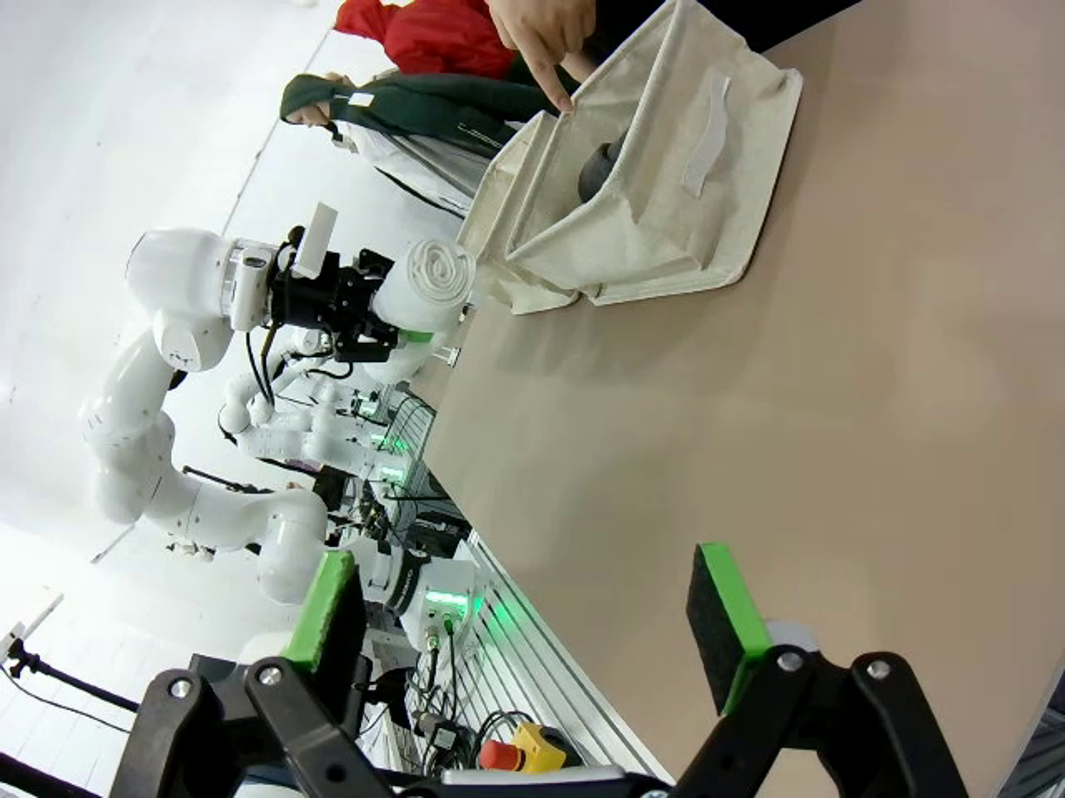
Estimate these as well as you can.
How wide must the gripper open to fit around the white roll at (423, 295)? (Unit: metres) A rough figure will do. 0.08 m
